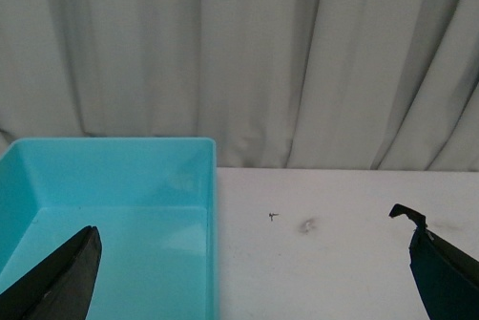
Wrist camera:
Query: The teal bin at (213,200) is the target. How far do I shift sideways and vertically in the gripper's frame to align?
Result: 0.9 cm left, then 16.2 cm down.
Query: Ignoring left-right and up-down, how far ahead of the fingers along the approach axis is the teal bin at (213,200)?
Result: 22.3 cm forward.
